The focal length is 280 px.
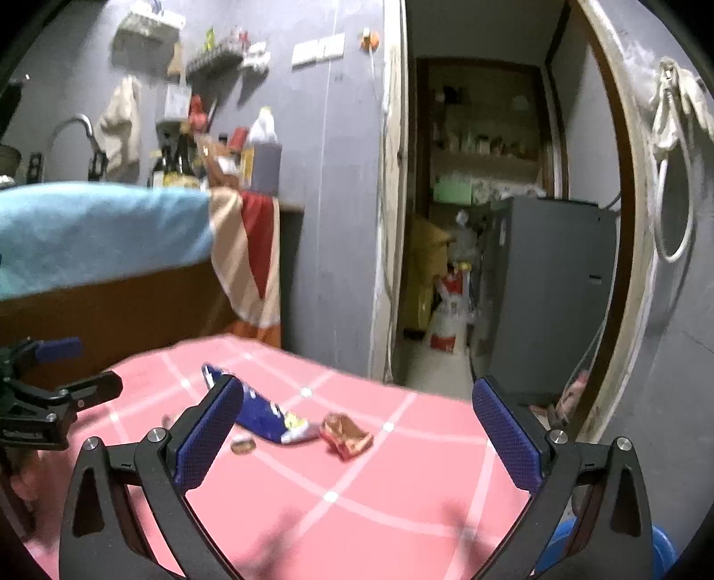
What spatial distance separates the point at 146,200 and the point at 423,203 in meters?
1.673

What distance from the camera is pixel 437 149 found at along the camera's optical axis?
1.637 m

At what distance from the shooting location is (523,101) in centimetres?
128.5

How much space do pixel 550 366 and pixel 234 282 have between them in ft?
3.647

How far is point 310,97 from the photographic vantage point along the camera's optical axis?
613 millimetres

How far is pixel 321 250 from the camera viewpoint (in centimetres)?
70.2

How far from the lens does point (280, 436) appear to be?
226mm

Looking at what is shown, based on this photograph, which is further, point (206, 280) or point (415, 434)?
point (206, 280)

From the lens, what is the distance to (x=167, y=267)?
0.347 meters

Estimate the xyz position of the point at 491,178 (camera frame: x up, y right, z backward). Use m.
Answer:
(0.809, 0.931, -1.569)

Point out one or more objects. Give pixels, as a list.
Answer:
- blue bin (656, 549)

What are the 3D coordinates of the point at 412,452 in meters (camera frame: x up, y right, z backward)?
(-0.139, 0.053, -0.216)

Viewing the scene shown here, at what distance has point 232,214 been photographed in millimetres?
454

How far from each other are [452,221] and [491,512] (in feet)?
5.267

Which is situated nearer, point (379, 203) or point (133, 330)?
point (133, 330)

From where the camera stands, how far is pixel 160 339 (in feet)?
1.184

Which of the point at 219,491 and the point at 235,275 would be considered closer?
the point at 219,491

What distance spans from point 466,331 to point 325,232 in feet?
3.742
